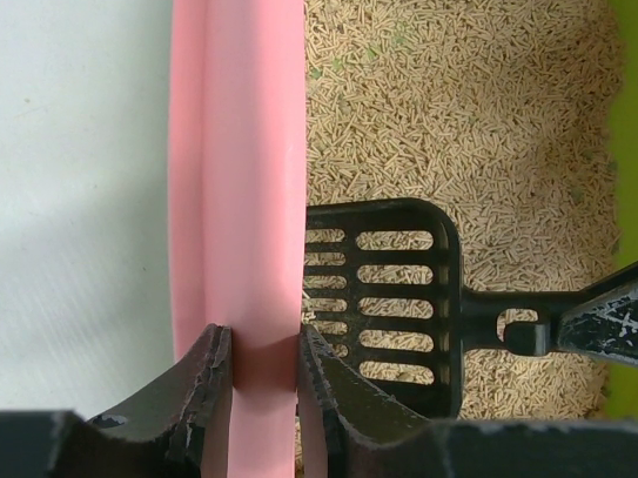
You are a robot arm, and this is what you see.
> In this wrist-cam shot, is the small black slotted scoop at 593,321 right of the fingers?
Yep
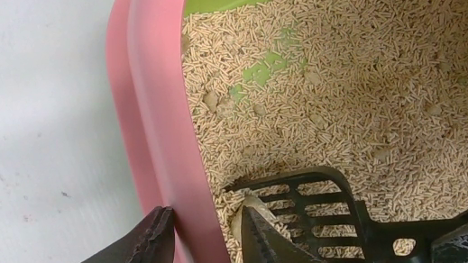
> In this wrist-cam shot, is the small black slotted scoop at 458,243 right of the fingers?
Yep
